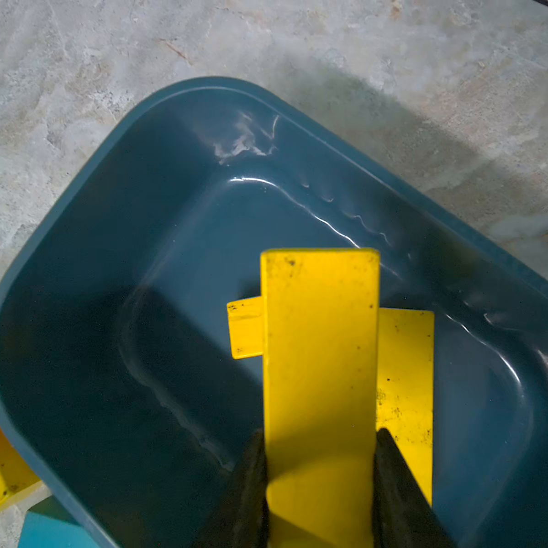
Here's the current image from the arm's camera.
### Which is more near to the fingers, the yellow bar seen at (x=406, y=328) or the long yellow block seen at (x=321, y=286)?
the long yellow block

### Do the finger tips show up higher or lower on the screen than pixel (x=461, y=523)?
higher

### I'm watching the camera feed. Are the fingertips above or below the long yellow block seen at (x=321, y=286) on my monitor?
below

